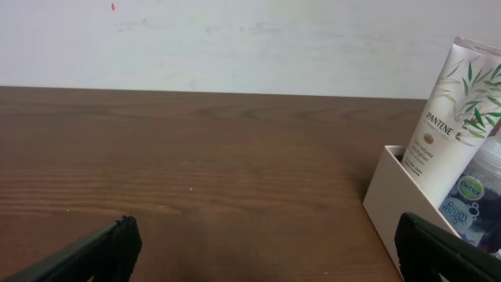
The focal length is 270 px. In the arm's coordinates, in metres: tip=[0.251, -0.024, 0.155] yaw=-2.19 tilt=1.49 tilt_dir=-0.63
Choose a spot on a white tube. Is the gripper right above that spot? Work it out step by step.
White tube: pixel (482, 77)
Where the gripper would land: below the image
Gap right in the image ≈ 0.173 m
Gap up in the image ≈ 0.139 m
Image right, in the arm's axes = (cos(yaw), sin(yaw)) = (cos(-2.19), sin(-2.19)) = (-0.580, -0.814)
Image up, in the arm's axes = (-sin(yaw), cos(yaw)) = (0.814, -0.580)
Move = gap right × image right + gap up × image up = 0.173 × (-0.580, -0.814) + 0.139 × (0.814, -0.580) = (0.013, -0.221) m
New position = tip + move = (0.251, -0.024) + (0.013, -0.221) = (0.264, -0.245) m
Distance to move = √(0.013² + (-0.221)²) = 0.221 m
Lined up (within 0.02 m)? 0.221 ≥ 0.02, so no
